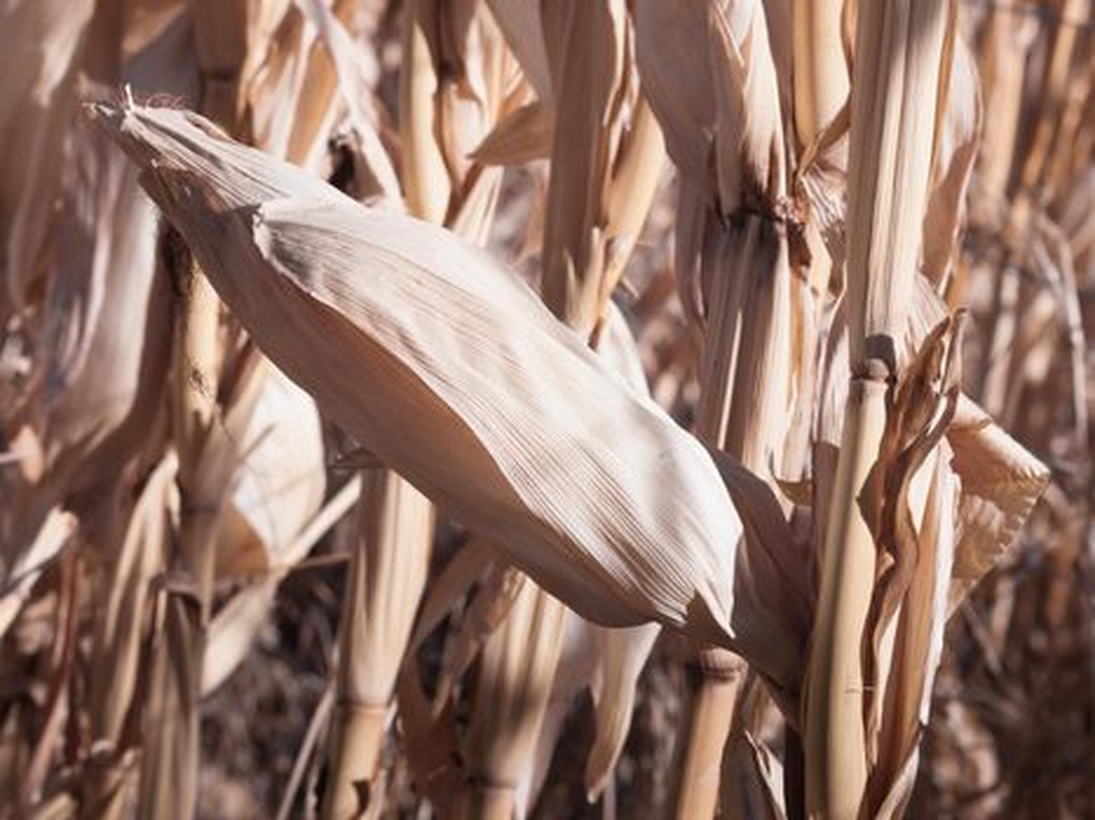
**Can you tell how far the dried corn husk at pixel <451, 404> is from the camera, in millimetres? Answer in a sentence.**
The depth of the dried corn husk at pixel <451, 404> is 806 mm.

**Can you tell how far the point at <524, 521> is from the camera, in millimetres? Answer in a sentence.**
The depth of the point at <524, 521> is 813 mm.

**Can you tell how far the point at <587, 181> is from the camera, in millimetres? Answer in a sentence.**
The depth of the point at <587, 181> is 948 mm.

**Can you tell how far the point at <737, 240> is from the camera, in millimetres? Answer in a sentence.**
The depth of the point at <737, 240> is 869 mm.

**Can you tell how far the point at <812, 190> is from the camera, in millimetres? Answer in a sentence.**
The depth of the point at <812, 190> is 874 mm.

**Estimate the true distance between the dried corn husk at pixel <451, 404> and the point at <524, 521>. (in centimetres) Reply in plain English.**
Straight-line distance, the dried corn husk at pixel <451, 404> to the point at <524, 521>: 4.1 cm.

